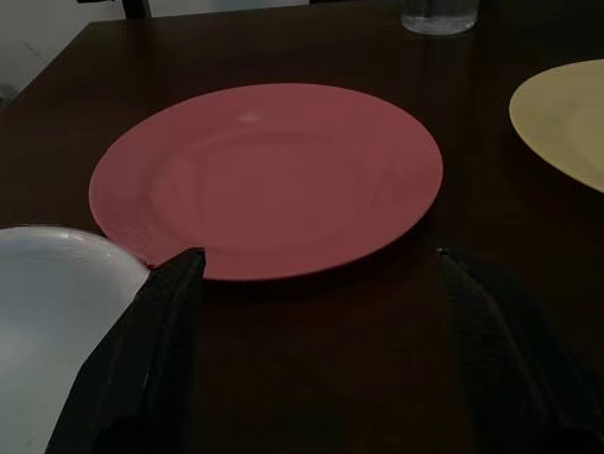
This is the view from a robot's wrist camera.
By my estimate, the surface at (383, 129) is 0.318 meters from the camera.
Between the surface at (96, 173) and the surface at (504, 384), the one more in the foreground is the surface at (504, 384).
The actual distance between the surface at (383, 129) and the surface at (96, 173) is close to 0.177 meters.
Of the surface at (603, 395) and the surface at (178, 269), the one nearer the lens is the surface at (603, 395).
Depth-wise, the surface at (183, 192) exceeds the surface at (31, 311) by 0.099 meters.
Measured in 3D, the distance from the surface at (178, 269) to the surface at (31, 311) is 0.129 meters.
